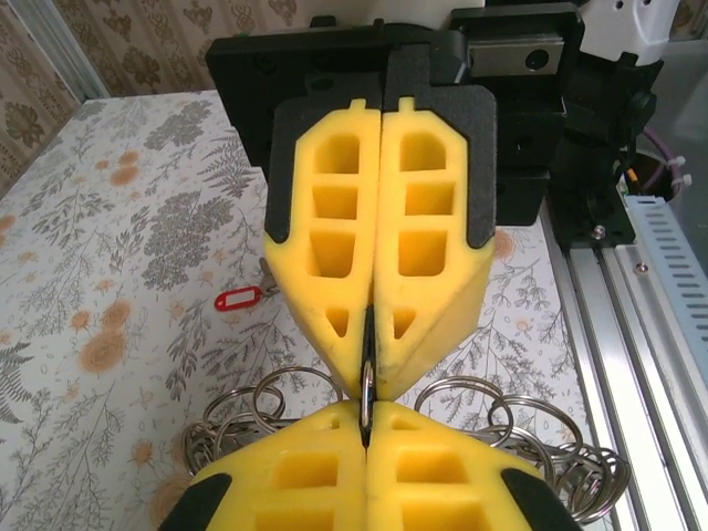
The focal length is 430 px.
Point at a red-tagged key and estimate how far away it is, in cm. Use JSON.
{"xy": [245, 298], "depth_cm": 43.3}
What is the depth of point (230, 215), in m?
0.514
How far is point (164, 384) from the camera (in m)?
0.385
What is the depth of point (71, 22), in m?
0.704
